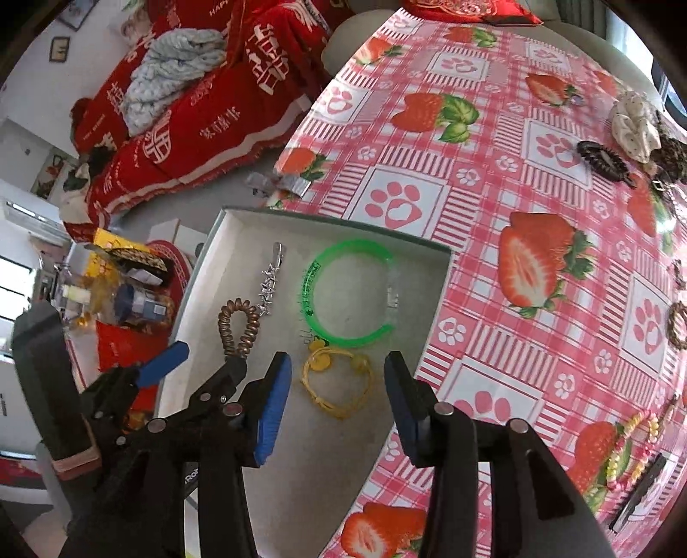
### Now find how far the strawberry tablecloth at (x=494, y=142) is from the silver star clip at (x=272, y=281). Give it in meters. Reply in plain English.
A straight line from the silver star clip at (x=272, y=281) to the strawberry tablecloth at (x=494, y=142) would be 0.236 m long.

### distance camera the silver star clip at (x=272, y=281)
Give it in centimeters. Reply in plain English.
In this image, the depth of the silver star clip at (x=272, y=281) is roughly 21.5 cm.

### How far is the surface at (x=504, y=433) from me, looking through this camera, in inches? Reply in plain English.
In camera coordinates, the surface at (x=504, y=433) has a depth of 2.5 in.

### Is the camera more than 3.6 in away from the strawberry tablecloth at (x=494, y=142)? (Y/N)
Y

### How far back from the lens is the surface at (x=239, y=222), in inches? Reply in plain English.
The camera sees the surface at (x=239, y=222) at a depth of 9.6 in.

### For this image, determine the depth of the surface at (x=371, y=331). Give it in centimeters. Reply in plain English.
The surface at (x=371, y=331) has a depth from the camera of 17.8 cm.

